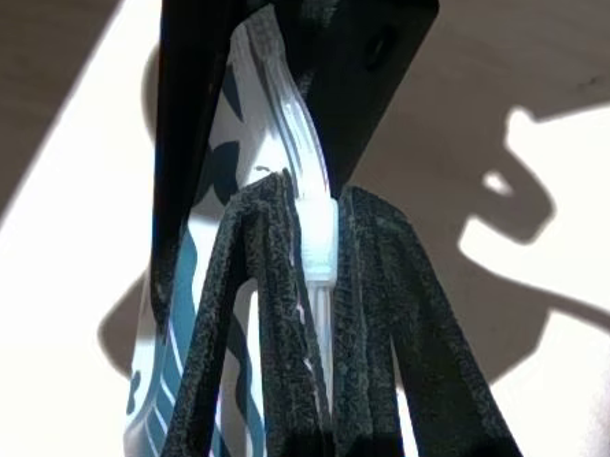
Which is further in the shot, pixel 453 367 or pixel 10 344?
pixel 10 344

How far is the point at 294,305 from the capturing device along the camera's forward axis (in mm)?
100

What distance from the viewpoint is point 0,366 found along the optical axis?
0.270 meters

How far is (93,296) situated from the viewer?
0.279 metres

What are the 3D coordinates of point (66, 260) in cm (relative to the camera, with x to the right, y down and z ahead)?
(-7.8, 1.1, 28.4)

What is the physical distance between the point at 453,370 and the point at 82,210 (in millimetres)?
218

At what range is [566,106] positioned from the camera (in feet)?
0.995

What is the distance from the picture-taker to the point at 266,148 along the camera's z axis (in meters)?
0.124

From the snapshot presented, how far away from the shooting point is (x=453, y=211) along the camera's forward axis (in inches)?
11.32

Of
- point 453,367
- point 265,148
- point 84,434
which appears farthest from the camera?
point 84,434

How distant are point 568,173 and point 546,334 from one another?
0.182 ft

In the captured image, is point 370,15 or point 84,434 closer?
point 370,15

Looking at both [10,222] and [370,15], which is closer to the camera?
[370,15]

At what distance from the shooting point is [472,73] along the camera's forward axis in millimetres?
309

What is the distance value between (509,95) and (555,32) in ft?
0.100

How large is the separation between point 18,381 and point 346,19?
0.189 meters

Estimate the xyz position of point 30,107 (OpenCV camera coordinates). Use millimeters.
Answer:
(-97, -43, 308)

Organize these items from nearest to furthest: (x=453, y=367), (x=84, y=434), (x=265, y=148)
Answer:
(x=453, y=367) < (x=265, y=148) < (x=84, y=434)

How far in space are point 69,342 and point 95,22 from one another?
0.122m

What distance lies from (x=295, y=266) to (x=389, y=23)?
4.5cm

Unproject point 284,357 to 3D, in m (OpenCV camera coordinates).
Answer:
(-0.002, 0.014, 0.096)

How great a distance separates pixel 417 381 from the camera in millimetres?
94

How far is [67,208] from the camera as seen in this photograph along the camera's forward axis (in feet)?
0.957
